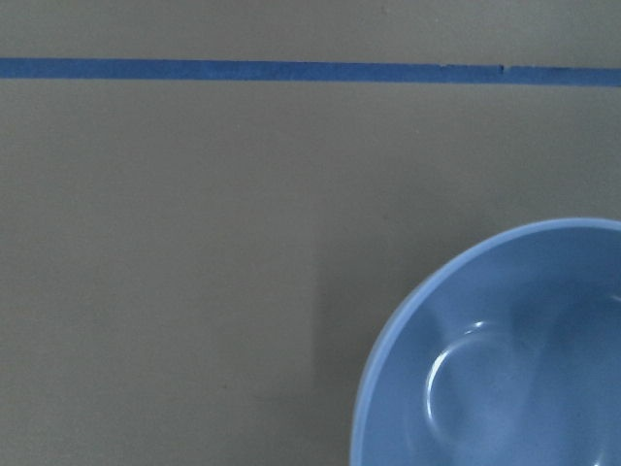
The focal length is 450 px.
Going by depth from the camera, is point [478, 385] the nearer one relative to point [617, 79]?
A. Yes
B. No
A
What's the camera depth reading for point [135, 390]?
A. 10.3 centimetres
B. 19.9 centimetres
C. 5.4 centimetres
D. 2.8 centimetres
B
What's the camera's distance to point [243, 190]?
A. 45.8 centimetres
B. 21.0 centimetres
B
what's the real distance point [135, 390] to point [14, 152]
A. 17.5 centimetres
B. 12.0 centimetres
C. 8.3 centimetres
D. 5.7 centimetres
B
